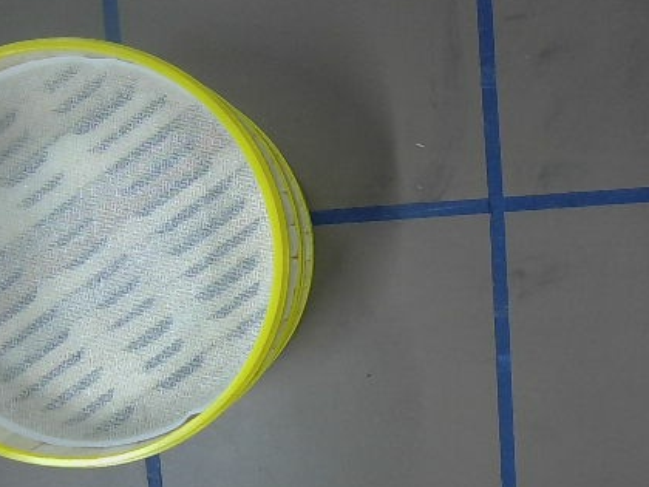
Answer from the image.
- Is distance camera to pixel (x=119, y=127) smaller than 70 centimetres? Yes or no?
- yes
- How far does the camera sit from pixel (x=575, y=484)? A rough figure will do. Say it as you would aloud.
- forty-seven centimetres
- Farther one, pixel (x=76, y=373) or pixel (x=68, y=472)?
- pixel (x=68, y=472)
